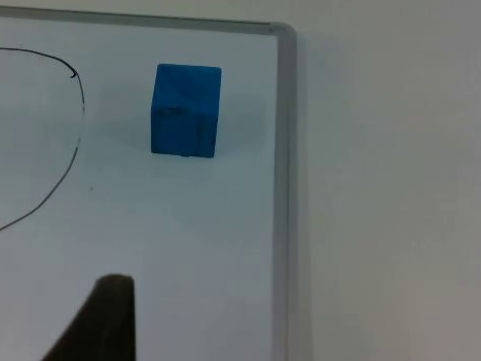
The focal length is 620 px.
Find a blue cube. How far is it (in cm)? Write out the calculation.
Location: (187, 91)
Edges: (181, 155), (188, 66)
Apparent size = sqrt((188 - 181)^2 + (155 - 66)^2) = 89 px
Physical size: about 6.8 cm
Distance = focal length * physical size / apparent size = 620 * 6.8 / 89 = 47.4 cm
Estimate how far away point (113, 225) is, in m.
0.442
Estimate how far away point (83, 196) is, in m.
0.459
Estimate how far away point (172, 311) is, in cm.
39.8
